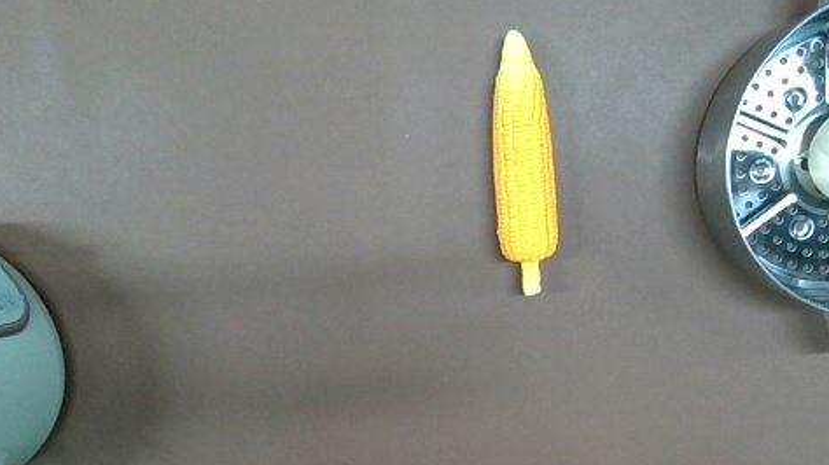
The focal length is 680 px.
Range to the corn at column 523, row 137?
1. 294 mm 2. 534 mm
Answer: 2. 534 mm
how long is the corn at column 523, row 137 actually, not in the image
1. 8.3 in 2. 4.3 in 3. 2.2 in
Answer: 1. 8.3 in
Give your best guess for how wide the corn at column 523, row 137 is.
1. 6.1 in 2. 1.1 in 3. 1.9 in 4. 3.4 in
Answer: 3. 1.9 in
